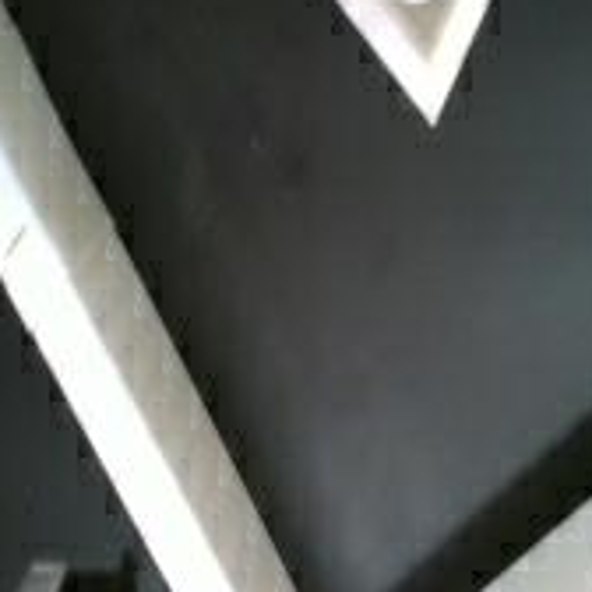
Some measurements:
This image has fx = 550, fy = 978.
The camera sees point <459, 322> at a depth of 0.193 m.
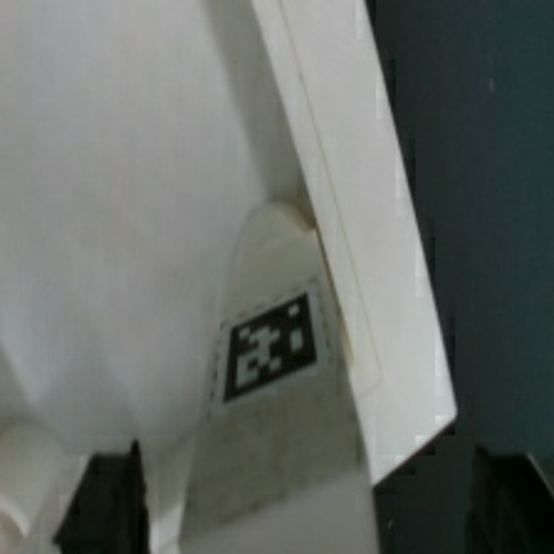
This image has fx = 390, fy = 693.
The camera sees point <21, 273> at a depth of 0.148 m.
